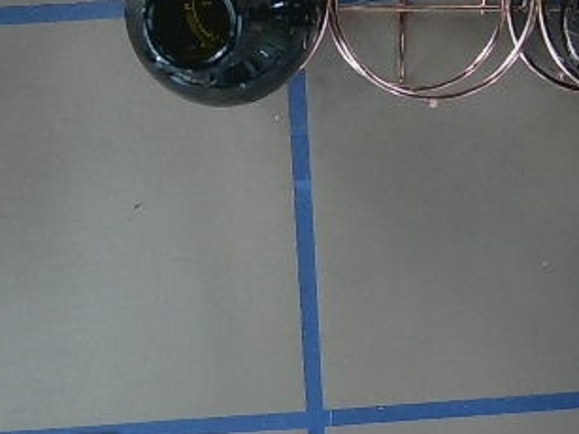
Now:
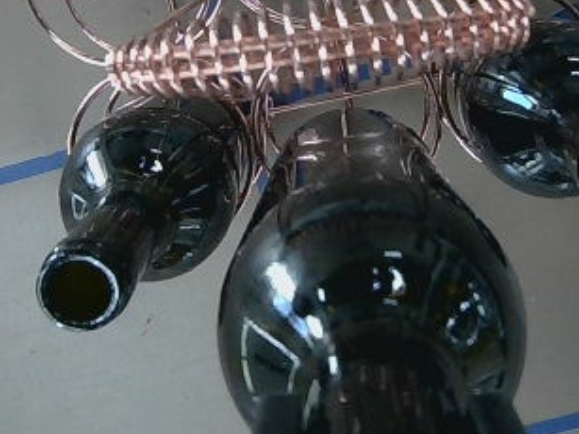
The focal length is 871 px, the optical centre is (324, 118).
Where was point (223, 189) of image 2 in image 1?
[303, 32]
